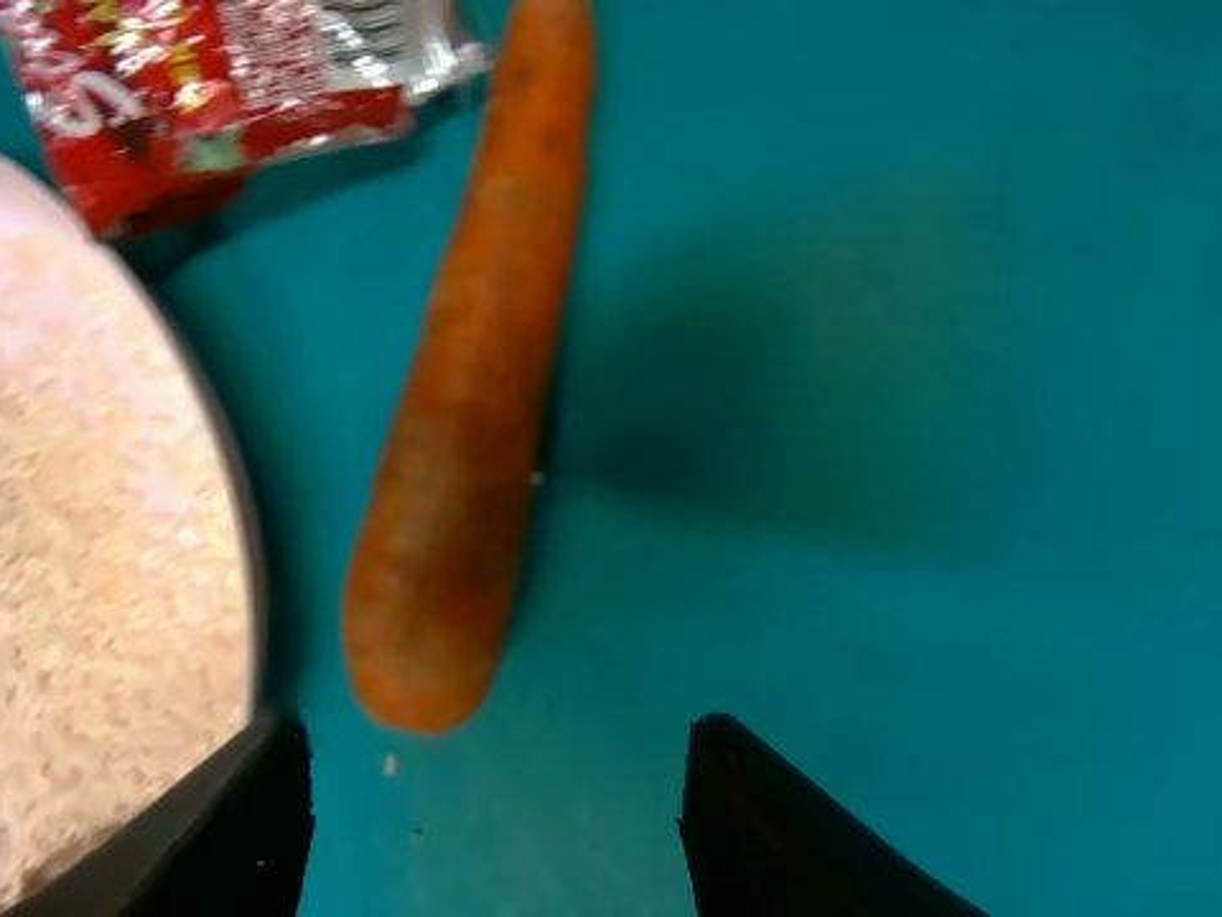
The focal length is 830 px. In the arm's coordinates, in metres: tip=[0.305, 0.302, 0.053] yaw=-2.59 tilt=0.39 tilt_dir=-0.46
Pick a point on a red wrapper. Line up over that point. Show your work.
Red wrapper: pixel (187, 90)
Going straight down, the gripper lands at: (563, 616)
Error right in the picture ≈ -0.058 m
Error up in the picture ≈ 0.089 m
Picture right, in the arm's axes = (cos(yaw), sin(yaw)) = (cos(-2.59), sin(-2.59)) = (-0.852, -0.524)
Picture up, in the arm's axes = (-sin(yaw), cos(yaw)) = (0.524, -0.852)
Move = error right × picture right + error up × picture up = -0.058 × (-0.852, -0.524) + 0.089 × (0.524, -0.852) = (0.096, -0.045) m
New position = tip + move = (0.305, 0.302) + (0.096, -0.045) = (0.401, 0.257) m
Length of the move = √(0.096² + (-0.045)²) = 0.106 m
Lined up before moving (within 0.02 m)? 0.106 ≥ 0.02, so no
